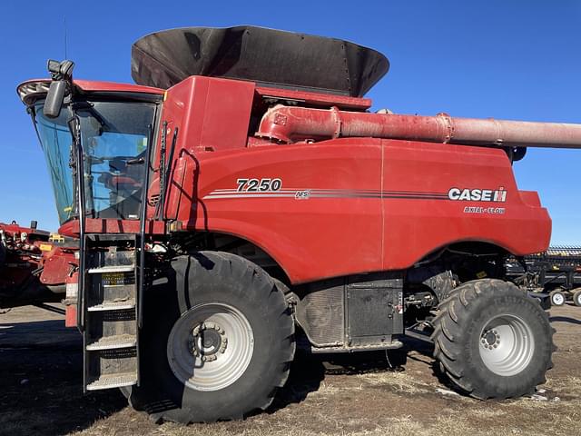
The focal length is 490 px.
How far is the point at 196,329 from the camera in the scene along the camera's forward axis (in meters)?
4.11

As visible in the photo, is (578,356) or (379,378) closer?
(379,378)

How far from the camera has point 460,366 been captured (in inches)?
187

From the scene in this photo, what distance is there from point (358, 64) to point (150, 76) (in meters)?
2.32

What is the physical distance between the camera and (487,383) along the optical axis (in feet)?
15.7

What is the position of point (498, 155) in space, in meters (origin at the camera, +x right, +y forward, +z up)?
(2.30, 5.45, 0.69)

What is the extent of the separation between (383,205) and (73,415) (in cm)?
326

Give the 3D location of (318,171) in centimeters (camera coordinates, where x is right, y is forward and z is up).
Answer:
(26, 462, 44)

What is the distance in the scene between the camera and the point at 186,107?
452 cm

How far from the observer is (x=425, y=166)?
16.4 feet

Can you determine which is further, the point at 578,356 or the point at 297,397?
the point at 578,356

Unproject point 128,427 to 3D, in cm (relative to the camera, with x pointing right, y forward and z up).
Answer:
(-124, 378, -161)

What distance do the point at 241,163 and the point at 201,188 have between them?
1.39 feet

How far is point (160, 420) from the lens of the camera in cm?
386

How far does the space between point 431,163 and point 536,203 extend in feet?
4.94

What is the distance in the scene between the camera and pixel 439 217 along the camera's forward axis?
4980 millimetres

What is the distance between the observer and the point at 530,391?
492 centimetres

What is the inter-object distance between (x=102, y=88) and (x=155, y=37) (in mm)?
990

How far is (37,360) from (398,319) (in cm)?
434

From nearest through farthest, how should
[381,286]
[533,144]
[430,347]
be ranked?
[381,286] < [533,144] < [430,347]

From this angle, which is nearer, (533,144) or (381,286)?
(381,286)

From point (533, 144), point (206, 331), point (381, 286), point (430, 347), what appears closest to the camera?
point (206, 331)

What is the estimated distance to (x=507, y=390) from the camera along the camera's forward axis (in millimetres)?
4828
